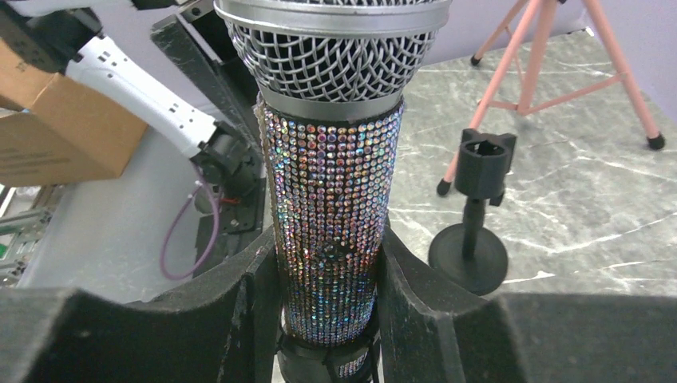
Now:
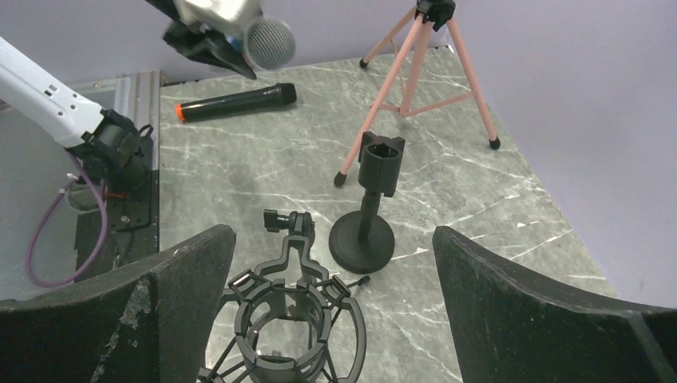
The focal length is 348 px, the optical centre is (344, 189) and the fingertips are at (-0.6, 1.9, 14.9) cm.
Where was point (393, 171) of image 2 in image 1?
[498, 173]
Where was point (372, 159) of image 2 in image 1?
[469, 158]
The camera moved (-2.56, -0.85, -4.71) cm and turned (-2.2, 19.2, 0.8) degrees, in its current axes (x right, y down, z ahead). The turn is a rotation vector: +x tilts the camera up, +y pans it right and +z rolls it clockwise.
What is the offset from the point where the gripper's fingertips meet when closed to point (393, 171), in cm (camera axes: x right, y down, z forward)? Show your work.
Match in image 1: (498, 173)
Lens distortion: small
Corrected for the turn = (498, 173) rotated by (2.2, -19.2, -0.8) degrees = (372, 160)
Disparity in x = 372 − 393 = -21 px
Pixels from centre = 372 − 344 = 28 px
Depth = (focal length × move right − pixels from centre × move ahead) / disparity = (348 × (-2.56) − 28 × (-4.71)) / (-21) = (-890.88 − (-131.88)) / (-21) = -759 / (-21) = 36.1 cm
Right of the camera = (x − centre x) × depth / focal length = (393 − 344) × 36.1 / 348 = 5.1 cm
Down from the camera = (y − centre y) × depth / focal length = (171 − 189) × 36.1 / 348 = -1.9 cm
From the fingertips = (right, down, depth) − fingertips = (5.1, -1.9, 36.1) − (-0.6, 1.9, 14.9) = (5.7, -3.8, 21.2) cm
Between the fingers? no
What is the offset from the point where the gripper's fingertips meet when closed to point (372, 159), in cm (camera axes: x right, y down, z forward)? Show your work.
Match in image 1: (469, 158)
Lens distortion: small
Corrected for the turn = (469, 158) rotated by (2.2, -19.2, -0.8) degrees = (347, 146)
Disparity in x = 347 − 372 = -25 px
Pixels from centre = 347 − 344 = 3 px
Depth = (focal length × move right − pixels from centre × move ahead) / disparity = (348 × (-2.56) − 3 × (-4.71)) / (-25) = (-890.88 − (-14.13)) / (-25) = -876.75 / (-25) = 35.1 cm
Right of the camera = (x − centre x) × depth / focal length = (372 − 344) × 35.1 / 348 = 2.8 cm
Down from the camera = (y − centre y) × depth / focal length = (159 − 189) × 35.1 / 348 = -3.0 cm
From the fingertips = (right, down, depth) − fingertips = (2.8, -3.0, 35.1) − (-0.6, 1.9, 14.9) = (3.4, -4.9, 20.2) cm
Between the fingers? no
